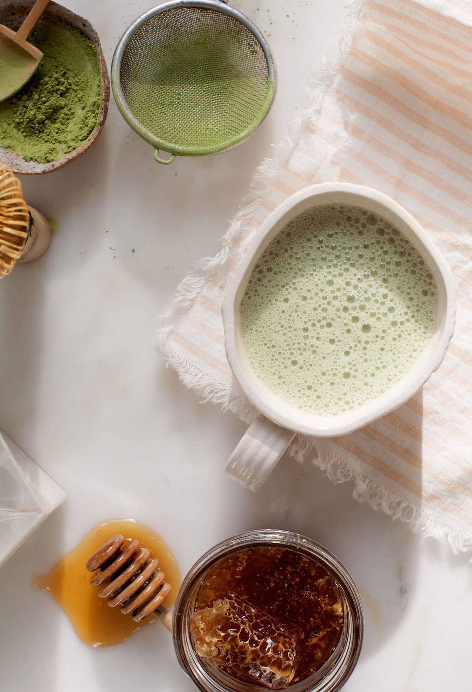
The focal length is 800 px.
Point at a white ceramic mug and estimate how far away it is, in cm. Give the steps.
Position in the image: (282, 411)
Edges: (249, 485), (392, 199)
Apparent size = sqrt((392 - 249)^2 + (485 - 199)^2) = 320 px
Physical size: about 13.4 cm
Distance from the camera = focal length * physical size / apparent size = 800 * 13.4 / 320 = 33.5 cm
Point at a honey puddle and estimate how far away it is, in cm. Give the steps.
Position in the image: (86, 595)
Edges: (70, 620), (154, 531)
Apparent size = sqrt((154 - 70)^2 + (620 - 531)^2) = 122 px
Physical size: about 6.4 cm
Distance from the camera = focal length * physical size / apparent size = 800 * 6.4 / 122 = 42.0 cm
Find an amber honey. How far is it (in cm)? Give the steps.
Position in the image: (268, 617)
Edges: (192, 617), (343, 617)
Apparent size = 343 - 192 = 151 px
Physical size: about 7.2 cm
Distance from the camera = focal length * physical size / apparent size = 800 * 7.2 / 151 = 38.1 cm
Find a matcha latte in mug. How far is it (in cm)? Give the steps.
Position in the image: (332, 318)
Edges: (249, 486), (390, 200)
Apparent size = sqrt((390 - 249)^2 + (486 - 200)^2) = 319 px
Physical size: about 13.8 cm
Distance from the camera = focal length * physical size / apparent size = 800 * 13.8 / 319 = 34.6 cm
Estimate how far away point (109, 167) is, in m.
0.413
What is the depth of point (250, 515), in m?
0.413
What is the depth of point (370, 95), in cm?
38.2
